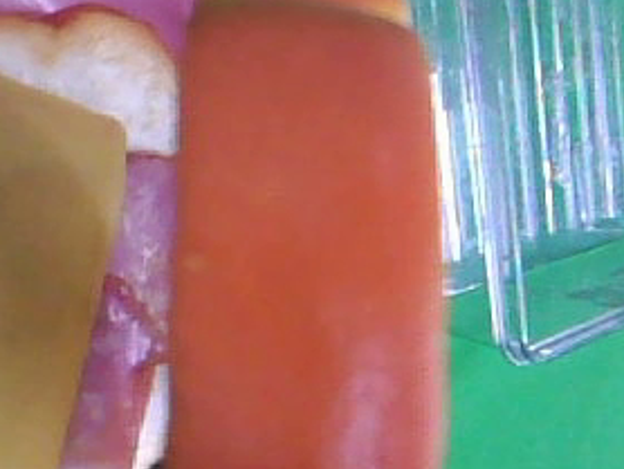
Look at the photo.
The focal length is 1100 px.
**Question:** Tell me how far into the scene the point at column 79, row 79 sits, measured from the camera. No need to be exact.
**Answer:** 21 centimetres

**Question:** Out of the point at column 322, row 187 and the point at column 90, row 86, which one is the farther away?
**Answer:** the point at column 90, row 86

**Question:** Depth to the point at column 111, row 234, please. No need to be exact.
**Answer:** 21 centimetres

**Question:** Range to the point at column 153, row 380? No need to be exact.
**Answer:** 22 centimetres

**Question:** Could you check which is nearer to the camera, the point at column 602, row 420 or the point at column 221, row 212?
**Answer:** the point at column 221, row 212

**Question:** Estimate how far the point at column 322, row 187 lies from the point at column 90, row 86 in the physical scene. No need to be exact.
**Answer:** 15 centimetres

